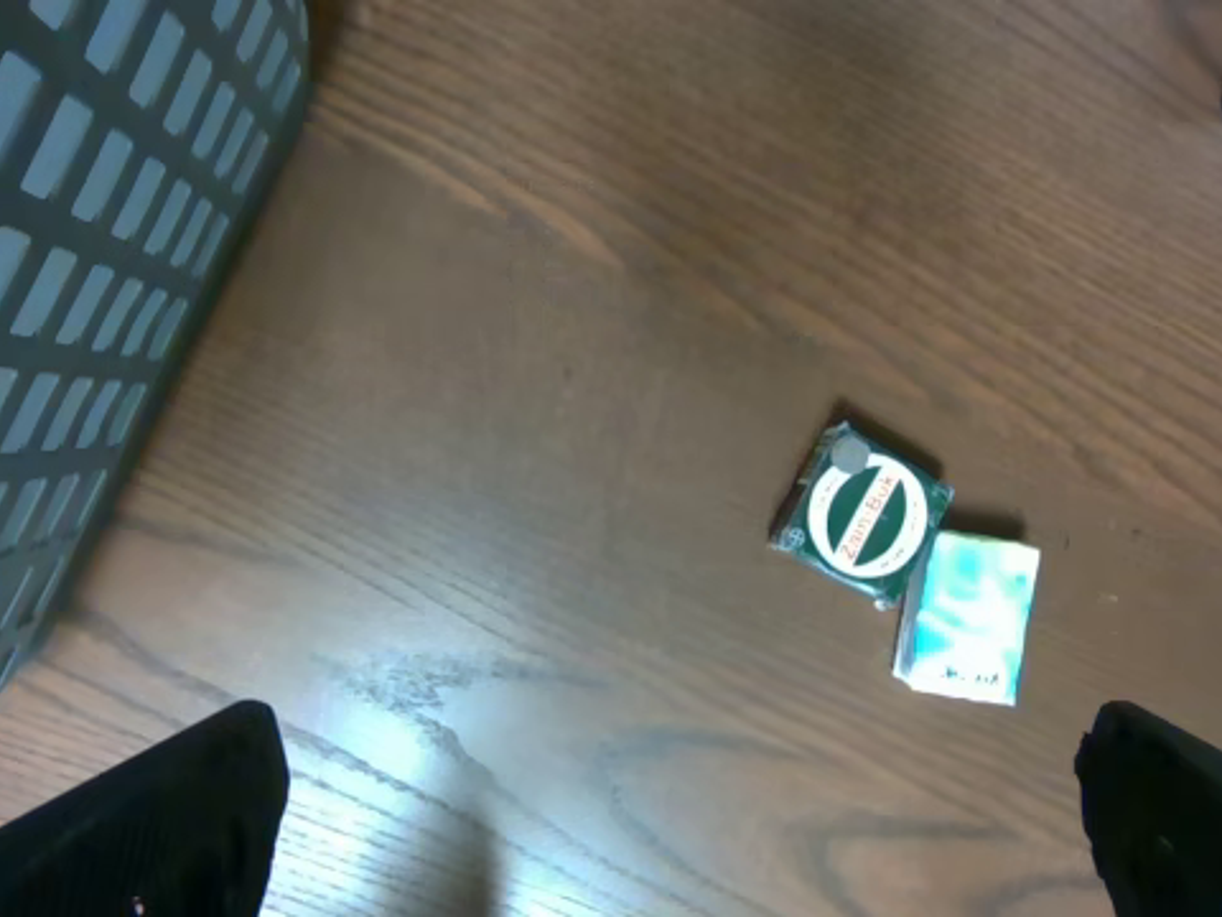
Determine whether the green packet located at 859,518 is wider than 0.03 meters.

Yes.

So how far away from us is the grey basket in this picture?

0.213 meters.

